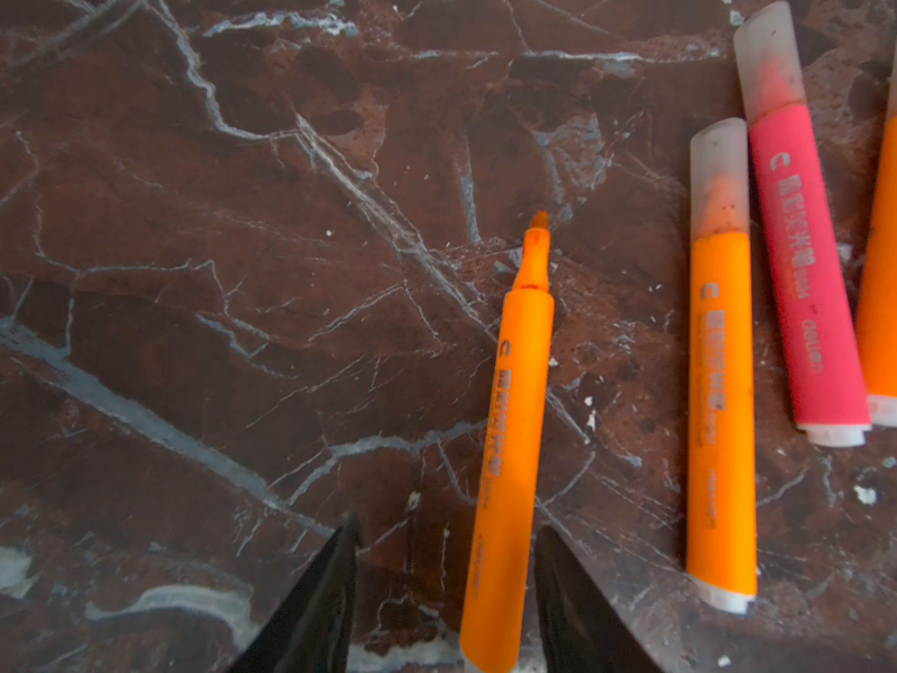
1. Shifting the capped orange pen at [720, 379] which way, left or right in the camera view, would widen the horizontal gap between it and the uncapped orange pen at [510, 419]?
right
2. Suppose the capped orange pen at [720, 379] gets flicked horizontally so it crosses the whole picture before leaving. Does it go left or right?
left
